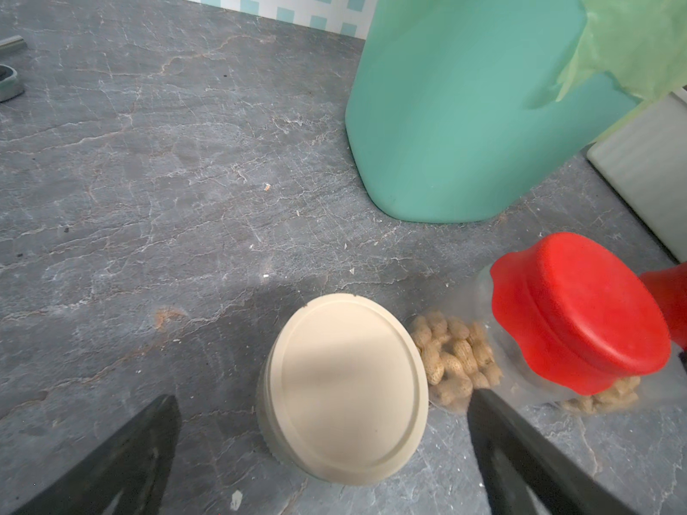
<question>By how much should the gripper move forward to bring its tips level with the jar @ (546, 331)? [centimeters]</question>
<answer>Roughly 3.5 cm ahead of the tips.</answer>
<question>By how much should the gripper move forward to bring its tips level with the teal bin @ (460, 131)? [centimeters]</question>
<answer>Roughly 15.9 cm ahead of the tips.</answer>
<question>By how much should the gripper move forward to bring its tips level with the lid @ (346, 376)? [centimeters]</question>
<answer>Roughly 3.3 cm ahead of the tips.</answer>
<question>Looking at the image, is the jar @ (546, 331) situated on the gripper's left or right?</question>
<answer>The jar @ (546, 331)? right.</answer>
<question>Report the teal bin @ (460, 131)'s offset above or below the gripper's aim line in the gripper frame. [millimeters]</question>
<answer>Move the gripper 66 mm up.</answer>
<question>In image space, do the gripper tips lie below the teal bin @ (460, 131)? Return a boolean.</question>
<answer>True.</answer>
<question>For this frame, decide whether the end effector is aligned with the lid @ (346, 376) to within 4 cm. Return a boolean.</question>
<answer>True</answer>
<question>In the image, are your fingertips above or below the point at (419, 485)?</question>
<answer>The fingertips appear above the point at (419, 485) in the image.</answer>
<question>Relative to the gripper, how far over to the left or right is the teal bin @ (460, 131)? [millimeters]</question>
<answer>About 101 mm right, I think.</answer>
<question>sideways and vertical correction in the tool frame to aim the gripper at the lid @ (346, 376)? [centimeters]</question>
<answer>Shift 1.2 cm right and 2.2 cm down.</answer>
